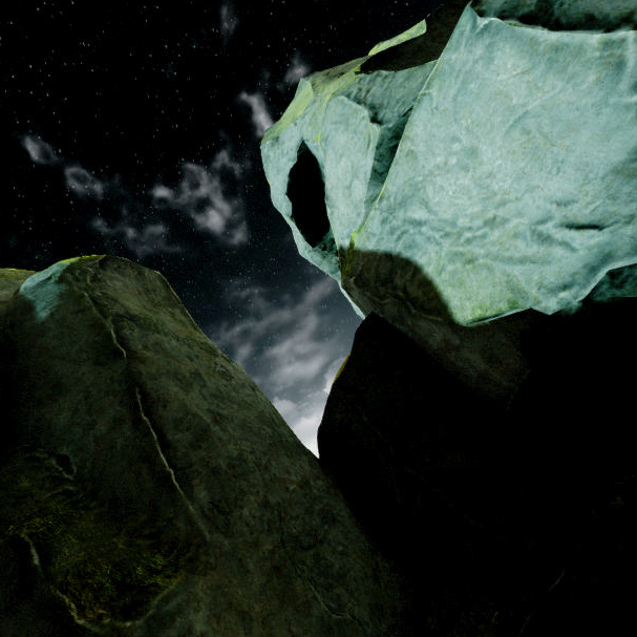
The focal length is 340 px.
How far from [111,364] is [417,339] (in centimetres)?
191

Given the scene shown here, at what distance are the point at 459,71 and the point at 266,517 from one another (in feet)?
7.80

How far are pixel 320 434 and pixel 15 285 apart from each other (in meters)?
3.36

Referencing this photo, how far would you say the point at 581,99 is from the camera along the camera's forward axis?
1.27 metres

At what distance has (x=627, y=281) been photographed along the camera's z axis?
1295 mm

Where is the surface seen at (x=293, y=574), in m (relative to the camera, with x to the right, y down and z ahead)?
(-0.12, 1.20, 1.56)

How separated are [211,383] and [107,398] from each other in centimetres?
68

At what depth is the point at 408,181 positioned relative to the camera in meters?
2.03

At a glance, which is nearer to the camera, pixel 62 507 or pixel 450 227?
pixel 62 507

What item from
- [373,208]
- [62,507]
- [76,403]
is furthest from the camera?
[373,208]

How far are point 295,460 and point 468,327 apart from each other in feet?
4.69

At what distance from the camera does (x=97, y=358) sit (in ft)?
6.35

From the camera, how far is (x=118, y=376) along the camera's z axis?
186 cm

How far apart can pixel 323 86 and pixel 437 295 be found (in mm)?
2908

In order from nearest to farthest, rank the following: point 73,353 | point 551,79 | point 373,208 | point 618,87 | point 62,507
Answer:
point 618,87
point 551,79
point 62,507
point 73,353
point 373,208

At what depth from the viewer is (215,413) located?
2.10 m

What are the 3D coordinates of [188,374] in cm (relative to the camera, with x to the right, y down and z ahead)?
(-87, 37, 222)

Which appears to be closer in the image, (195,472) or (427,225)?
(195,472)

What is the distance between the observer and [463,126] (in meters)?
1.64

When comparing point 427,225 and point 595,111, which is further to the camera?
point 427,225

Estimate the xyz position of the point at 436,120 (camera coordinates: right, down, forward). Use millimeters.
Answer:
(602, -1016, 1752)

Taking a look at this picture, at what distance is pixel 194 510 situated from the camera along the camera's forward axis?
151cm

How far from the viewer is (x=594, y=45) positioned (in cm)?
120
